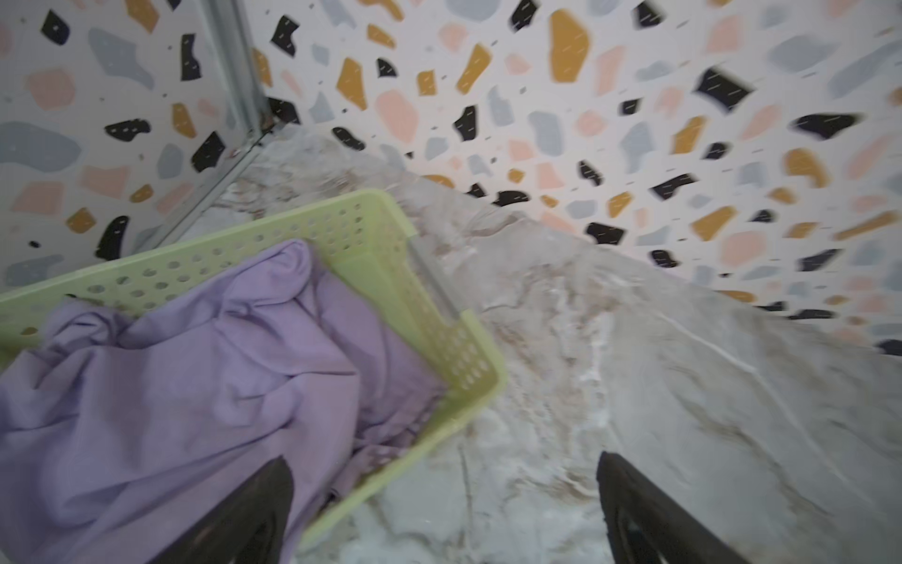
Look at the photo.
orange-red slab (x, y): Not in the image
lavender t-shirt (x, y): [195, 381]
